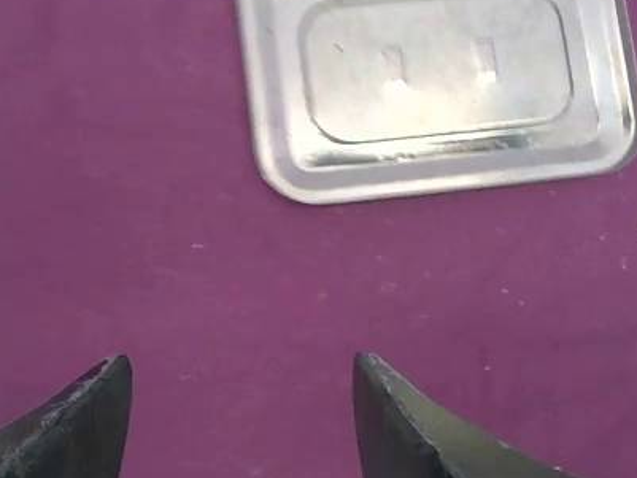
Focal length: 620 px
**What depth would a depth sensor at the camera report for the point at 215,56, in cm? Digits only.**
37.9

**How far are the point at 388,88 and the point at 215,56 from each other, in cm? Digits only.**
10.8

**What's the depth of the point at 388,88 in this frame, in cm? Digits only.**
39.0

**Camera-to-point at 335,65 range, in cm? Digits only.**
38.8

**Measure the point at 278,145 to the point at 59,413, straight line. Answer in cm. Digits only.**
28.9

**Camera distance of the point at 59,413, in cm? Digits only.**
10.2

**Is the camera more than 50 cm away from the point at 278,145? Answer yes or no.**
no

